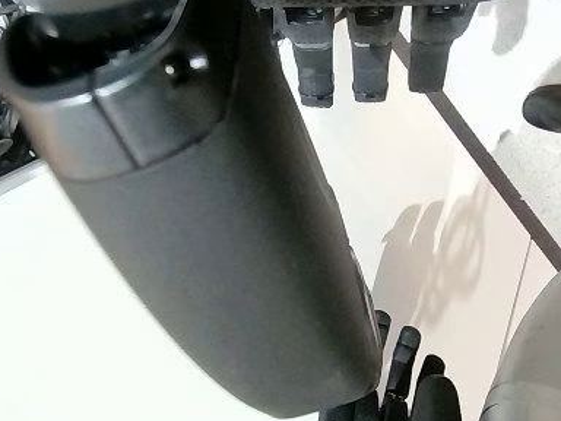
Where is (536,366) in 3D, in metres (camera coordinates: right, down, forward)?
(0.147, 0.089, 0.248)

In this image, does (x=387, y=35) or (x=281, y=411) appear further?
(x=387, y=35)

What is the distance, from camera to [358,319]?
0.09 m

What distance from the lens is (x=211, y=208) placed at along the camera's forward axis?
0.204ft

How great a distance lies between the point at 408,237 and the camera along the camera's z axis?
1.847ft

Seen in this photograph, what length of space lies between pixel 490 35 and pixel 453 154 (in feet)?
0.68

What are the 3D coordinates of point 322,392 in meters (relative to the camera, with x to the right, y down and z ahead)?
(0.009, 0.036, 0.092)

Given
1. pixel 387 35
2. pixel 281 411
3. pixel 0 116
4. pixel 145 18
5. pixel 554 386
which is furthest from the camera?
pixel 0 116

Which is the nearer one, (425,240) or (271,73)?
(271,73)

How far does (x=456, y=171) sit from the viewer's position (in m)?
0.72

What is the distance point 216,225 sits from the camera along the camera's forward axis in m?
0.06

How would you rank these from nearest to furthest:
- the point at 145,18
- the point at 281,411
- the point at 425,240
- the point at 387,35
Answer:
1. the point at 145,18
2. the point at 281,411
3. the point at 387,35
4. the point at 425,240

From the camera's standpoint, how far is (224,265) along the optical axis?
6.8 cm

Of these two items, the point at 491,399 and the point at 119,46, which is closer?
the point at 119,46

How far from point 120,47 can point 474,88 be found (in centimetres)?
71.0

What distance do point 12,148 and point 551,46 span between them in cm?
65.5

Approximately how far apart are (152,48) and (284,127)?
0.070 ft

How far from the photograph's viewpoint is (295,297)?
7.5 cm

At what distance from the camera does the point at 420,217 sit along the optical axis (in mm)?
597

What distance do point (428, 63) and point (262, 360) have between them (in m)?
0.11

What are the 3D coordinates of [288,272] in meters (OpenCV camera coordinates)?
(0.002, 0.010, 0.072)

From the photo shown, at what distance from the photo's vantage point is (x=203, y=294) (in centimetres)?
7.1

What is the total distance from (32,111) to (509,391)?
0.27 meters
